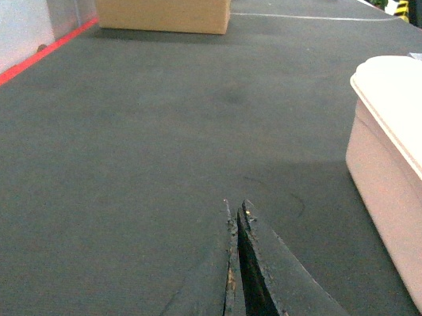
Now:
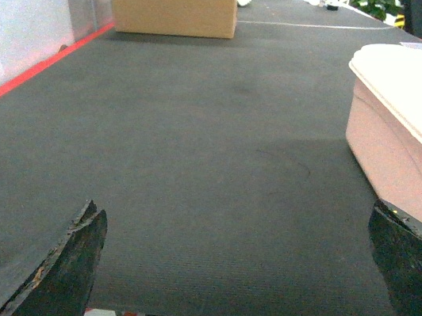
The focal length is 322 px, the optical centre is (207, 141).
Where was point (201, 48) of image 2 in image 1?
[191, 47]
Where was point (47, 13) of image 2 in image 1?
[21, 11]
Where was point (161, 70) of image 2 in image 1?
[145, 74]
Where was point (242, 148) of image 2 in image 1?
[227, 174]
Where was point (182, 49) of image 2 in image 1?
[169, 48]
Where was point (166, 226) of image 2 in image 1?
[133, 284]
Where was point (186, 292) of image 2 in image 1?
out of view
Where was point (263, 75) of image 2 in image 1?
[256, 79]
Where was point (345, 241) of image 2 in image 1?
[343, 304]
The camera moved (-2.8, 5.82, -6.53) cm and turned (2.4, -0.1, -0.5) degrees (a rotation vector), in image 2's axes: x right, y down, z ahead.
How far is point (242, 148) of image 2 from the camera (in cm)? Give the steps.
Same point in image 1: (227, 174)
Lens distortion: small
With the camera's turn undone = (227, 174) rotated by (-2.4, 0.1, 0.5) degrees = (227, 188)
Disparity in y = 188 - 148 = 40 px
Pixels from centre = 188 - 141 = 47 px
Depth = (focal length * move down - pixels from centre * move ahead) / disparity = (322 * 5.82 - 47 * (-6.53)) / 40 = (1874.04 - (-306.91)) / 40 = 2180.95 / 40 = 54.5 cm
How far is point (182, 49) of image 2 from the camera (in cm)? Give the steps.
Same point in image 1: (169, 48)
Lens distortion: small
With the camera's turn undone = (169, 48) rotated by (-2.4, 0.1, 0.5) degrees = (171, 62)
Disparity in y = 62 - 49 = 13 px
Pixels from centre = 62 - 141 = -79 px
Depth = (focal length * move down - pixels from centre * move ahead) / disparity = (322 * 5.82 - (-79) * (-6.53)) / 13 = (1874.04 - 515.87) / 13 = 1358.17 / 13 = 104.5 cm
